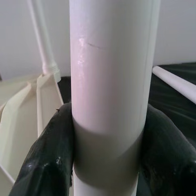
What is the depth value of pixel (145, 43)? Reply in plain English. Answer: 6.1 cm.
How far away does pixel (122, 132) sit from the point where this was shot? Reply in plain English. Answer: Maybe 6.5 cm.
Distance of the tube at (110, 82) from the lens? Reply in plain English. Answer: Somewhere near 6.1 cm.
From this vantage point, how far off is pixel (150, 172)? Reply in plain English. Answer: Approximately 6.4 cm.
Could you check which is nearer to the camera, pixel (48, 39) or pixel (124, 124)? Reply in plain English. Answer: It looks like pixel (124, 124) is nearer.
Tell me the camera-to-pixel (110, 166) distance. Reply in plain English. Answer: About 7.0 cm.
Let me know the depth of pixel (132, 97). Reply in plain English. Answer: It's 6.3 cm away.
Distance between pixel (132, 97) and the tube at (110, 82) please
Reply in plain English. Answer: Approximately 1.0 cm.
